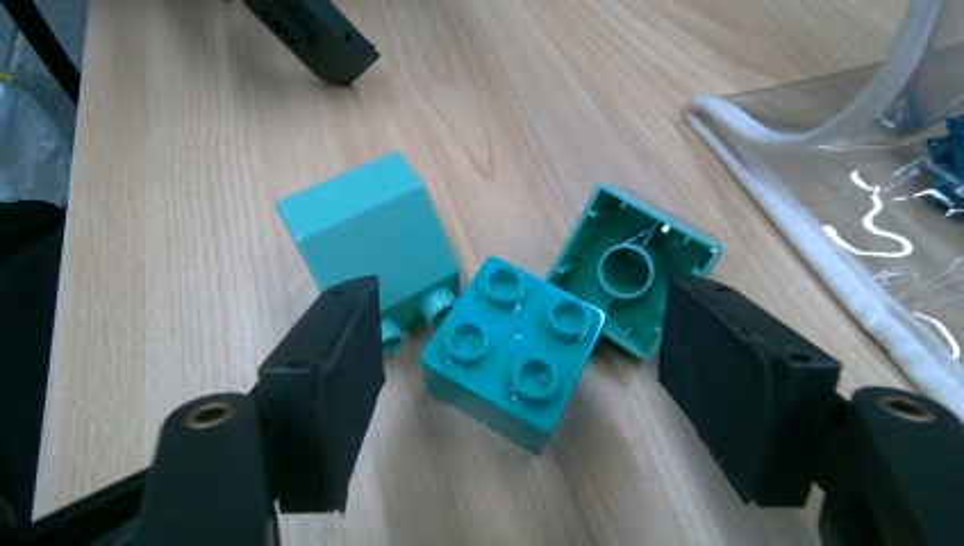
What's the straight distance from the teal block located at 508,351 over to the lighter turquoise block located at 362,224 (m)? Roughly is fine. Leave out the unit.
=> 0.04
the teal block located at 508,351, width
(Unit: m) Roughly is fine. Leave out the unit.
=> 0.03
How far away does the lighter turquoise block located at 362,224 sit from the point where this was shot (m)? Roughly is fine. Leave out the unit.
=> 0.11
